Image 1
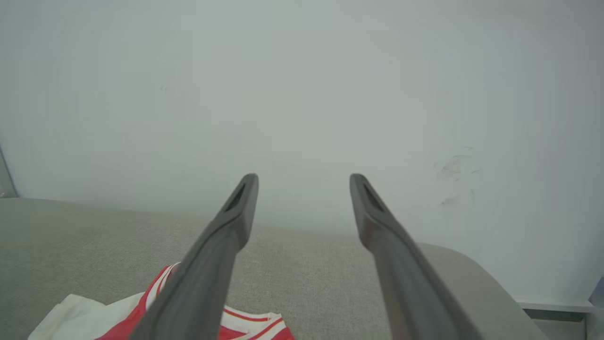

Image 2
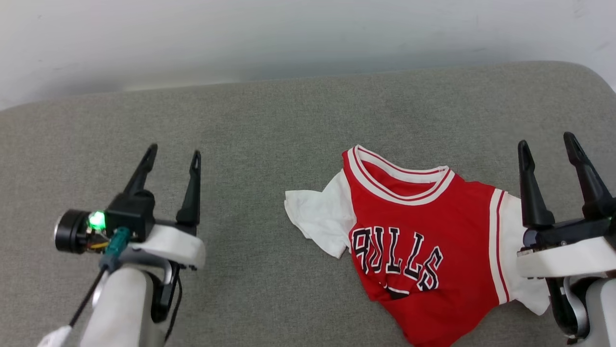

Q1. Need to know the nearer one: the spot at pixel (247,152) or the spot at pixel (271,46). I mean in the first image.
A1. the spot at pixel (271,46)

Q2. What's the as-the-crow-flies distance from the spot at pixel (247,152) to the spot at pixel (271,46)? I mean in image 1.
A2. 10.4 inches

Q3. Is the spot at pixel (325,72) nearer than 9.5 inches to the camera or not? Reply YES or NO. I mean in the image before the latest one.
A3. NO

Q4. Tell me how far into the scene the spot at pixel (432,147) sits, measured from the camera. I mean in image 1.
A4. 21.7 inches

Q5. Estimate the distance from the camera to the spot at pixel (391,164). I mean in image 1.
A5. 22.7 inches

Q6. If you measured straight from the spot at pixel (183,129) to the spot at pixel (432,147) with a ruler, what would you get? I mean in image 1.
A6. 25.2 inches

